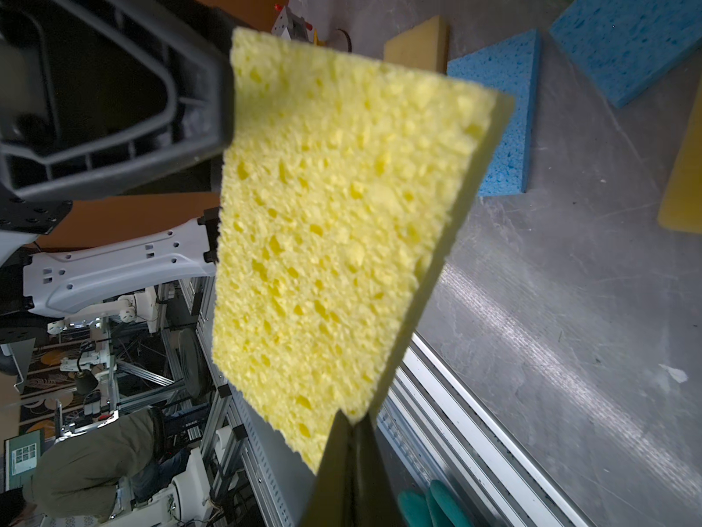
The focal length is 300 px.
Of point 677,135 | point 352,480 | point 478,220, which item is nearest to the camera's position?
point 352,480

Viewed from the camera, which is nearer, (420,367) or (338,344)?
(338,344)

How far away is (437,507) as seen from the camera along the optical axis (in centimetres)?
29.7

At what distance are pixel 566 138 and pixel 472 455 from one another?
0.28 m

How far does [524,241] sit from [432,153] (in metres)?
0.23

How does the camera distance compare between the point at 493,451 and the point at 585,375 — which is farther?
the point at 493,451

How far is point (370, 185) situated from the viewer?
0.242 ft

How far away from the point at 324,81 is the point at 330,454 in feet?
0.29

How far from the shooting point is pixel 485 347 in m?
0.28

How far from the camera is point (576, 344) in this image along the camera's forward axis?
231mm

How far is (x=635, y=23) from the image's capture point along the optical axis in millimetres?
184

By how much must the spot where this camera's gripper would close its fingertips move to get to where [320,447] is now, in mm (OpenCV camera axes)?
(-9, 8, 2)

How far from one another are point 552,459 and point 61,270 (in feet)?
1.71

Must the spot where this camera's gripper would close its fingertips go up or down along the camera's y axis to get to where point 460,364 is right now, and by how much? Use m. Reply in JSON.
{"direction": "down", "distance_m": 0.048}

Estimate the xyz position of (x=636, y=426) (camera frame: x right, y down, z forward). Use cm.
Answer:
(20.1, 10.7, 20.9)

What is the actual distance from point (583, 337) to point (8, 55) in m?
0.32

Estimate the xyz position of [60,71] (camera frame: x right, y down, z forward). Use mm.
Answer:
(-80, -50, 80)

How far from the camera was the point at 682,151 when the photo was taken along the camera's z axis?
16.8 centimetres

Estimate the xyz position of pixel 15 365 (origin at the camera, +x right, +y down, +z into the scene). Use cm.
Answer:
(-59.3, 16.9, 52.9)

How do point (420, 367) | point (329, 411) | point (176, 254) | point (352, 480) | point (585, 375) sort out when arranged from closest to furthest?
point (352, 480) → point (329, 411) → point (585, 375) → point (420, 367) → point (176, 254)

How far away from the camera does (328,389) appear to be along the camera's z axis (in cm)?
9.2

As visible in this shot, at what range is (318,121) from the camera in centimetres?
7.9

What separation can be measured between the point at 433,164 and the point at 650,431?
267mm

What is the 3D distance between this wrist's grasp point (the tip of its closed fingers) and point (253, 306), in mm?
50

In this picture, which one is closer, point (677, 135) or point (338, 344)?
point (338, 344)

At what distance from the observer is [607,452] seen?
8.73 inches

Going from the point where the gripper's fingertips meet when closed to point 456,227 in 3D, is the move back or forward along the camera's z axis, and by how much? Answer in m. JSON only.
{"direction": "back", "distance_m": 0.027}
